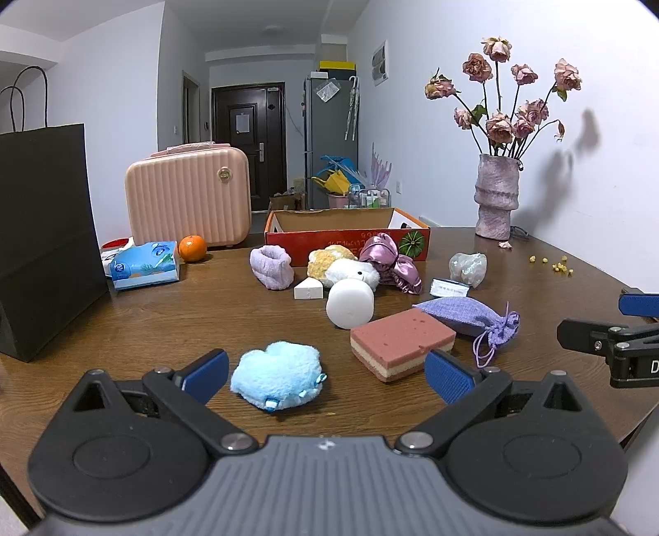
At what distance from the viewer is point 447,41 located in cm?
114.5

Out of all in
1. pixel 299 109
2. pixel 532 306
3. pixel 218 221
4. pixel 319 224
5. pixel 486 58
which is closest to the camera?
pixel 532 306

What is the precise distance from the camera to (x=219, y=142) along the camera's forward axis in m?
4.418

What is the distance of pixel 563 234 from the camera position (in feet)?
2.394

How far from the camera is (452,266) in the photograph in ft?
1.668

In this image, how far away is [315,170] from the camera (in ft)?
10.331

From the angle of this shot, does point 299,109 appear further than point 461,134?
Yes

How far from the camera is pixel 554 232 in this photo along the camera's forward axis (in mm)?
770

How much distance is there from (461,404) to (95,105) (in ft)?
11.446

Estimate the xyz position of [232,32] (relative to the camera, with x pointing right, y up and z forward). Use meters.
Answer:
(-1.265, 3.224, 2.990)

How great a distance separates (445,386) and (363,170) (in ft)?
10.238

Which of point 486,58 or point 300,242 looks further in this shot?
point 486,58

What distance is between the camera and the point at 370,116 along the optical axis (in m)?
2.587

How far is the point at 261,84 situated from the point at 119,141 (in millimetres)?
2741

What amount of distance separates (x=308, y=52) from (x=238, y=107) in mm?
1405

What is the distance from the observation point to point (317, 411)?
0.266 metres

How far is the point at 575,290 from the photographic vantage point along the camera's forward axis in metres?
0.484

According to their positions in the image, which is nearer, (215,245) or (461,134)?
(215,245)

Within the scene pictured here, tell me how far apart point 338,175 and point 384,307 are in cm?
259.4

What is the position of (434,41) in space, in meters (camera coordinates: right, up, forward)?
(0.582, 1.285, 1.250)

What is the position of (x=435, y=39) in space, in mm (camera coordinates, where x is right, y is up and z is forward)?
(583, 1291, 1240)

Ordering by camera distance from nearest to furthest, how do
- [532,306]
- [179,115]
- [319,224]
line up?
1. [532,306]
2. [319,224]
3. [179,115]

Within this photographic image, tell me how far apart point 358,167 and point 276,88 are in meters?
2.379
